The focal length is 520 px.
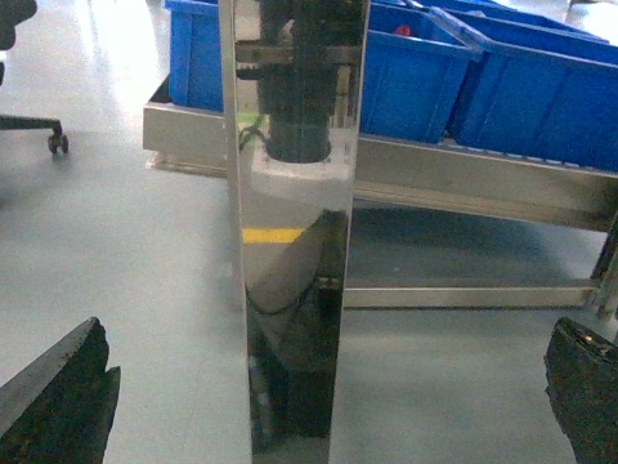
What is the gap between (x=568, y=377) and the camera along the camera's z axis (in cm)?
9.4

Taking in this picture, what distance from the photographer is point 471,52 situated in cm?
78.1

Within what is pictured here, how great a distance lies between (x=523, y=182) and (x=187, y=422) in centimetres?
64.7

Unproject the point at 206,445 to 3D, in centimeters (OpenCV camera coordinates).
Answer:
(-14.1, 29.3, 70.9)

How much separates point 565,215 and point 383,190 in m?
0.325

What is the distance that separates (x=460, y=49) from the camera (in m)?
0.778

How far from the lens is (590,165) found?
0.928 metres

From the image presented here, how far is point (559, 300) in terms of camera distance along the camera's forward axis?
3.150 feet

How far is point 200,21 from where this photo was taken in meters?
0.748

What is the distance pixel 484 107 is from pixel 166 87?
1.727 ft

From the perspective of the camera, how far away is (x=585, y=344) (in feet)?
0.294

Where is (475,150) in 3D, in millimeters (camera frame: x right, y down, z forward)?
(275, -136, 870)

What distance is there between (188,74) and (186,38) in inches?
2.15

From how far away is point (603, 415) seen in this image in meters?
0.087

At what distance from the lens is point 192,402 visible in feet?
2.523

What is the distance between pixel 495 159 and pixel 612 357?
0.806 meters

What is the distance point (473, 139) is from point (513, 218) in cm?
15.3

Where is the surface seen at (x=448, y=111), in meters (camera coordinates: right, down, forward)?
(0.224, -0.195, 0.844)
